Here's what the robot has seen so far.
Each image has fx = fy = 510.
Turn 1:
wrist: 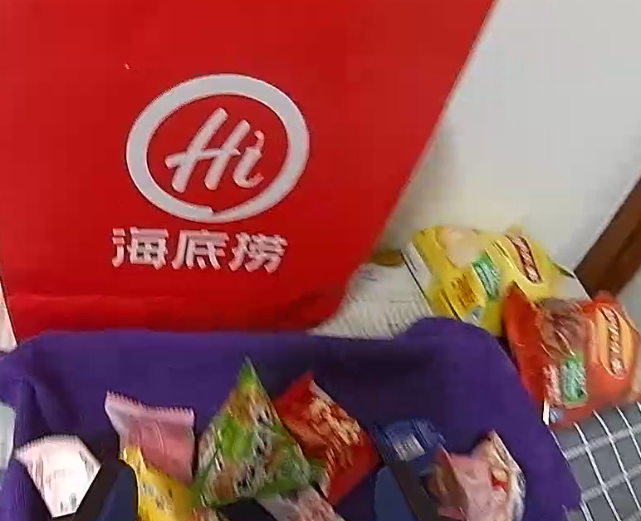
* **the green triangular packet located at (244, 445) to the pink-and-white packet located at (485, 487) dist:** 0.146 meters.
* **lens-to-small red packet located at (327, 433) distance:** 0.293 meters.
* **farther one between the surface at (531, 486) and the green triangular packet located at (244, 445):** The surface at (531, 486).
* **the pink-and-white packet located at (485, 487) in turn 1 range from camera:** 0.266 meters.
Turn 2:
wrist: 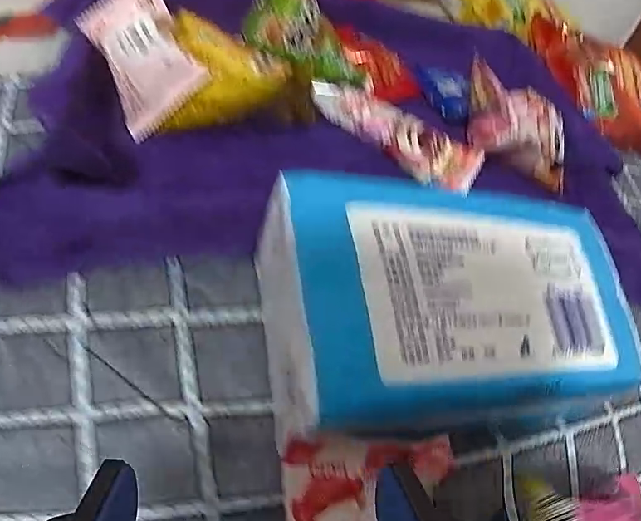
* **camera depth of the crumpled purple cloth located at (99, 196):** 0.176 meters.
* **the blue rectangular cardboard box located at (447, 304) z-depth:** 0.166 meters.
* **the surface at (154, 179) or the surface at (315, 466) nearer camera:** The surface at (315, 466).
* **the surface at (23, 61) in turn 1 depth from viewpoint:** 0.165 meters.
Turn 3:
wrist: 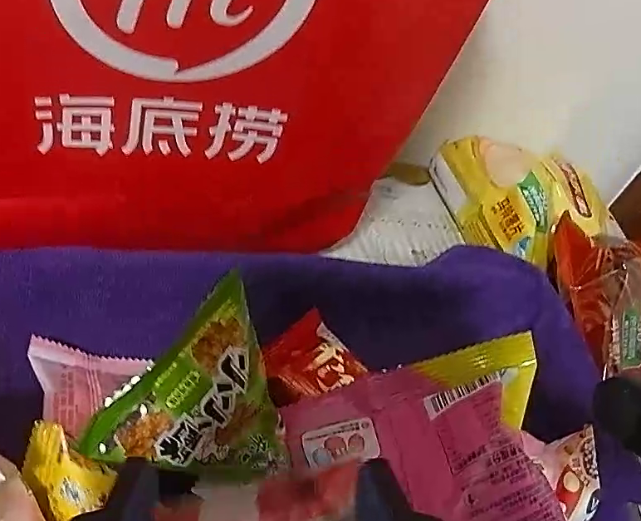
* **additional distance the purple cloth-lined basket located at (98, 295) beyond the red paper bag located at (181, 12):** 0.053 meters.
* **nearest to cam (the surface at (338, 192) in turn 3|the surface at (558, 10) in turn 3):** The surface at (338, 192) in turn 3.
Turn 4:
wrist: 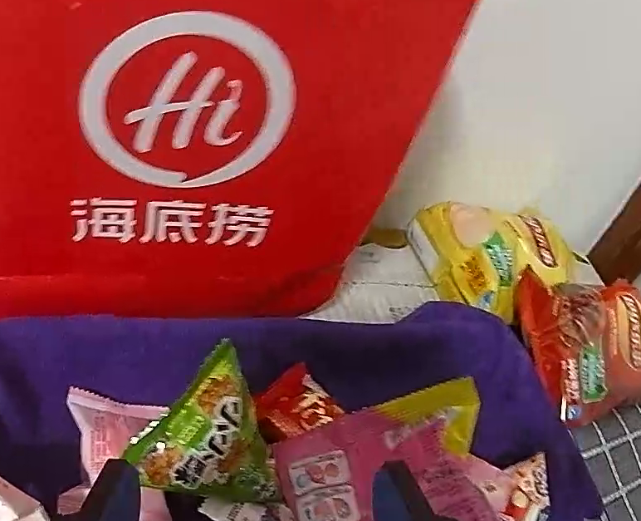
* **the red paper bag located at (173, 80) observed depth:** 0.180 meters.
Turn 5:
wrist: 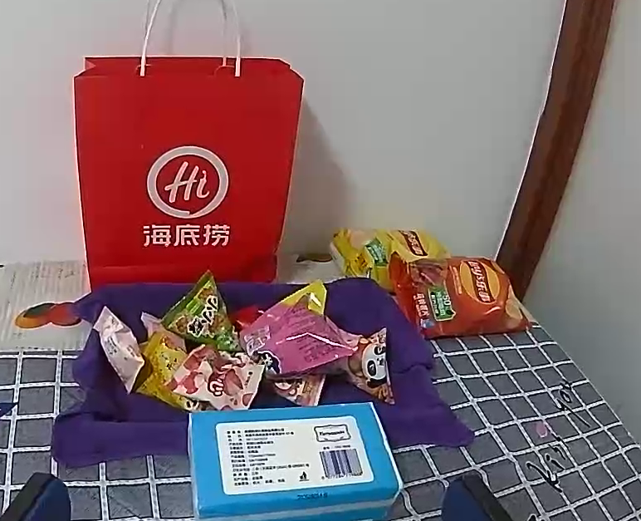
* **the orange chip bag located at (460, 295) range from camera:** 0.625 meters.
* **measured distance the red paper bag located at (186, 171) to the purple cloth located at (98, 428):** 0.269 meters.
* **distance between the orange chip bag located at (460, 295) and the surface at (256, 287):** 0.253 meters.
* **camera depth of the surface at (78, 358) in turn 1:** 0.262 meters.
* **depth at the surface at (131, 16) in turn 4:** 0.156 meters.
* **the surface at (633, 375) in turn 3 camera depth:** 0.298 meters.
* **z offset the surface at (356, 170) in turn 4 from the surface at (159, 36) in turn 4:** 0.081 meters.
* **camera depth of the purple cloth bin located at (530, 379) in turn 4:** 0.313 meters.
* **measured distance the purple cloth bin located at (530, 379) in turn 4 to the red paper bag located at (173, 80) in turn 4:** 0.276 meters.
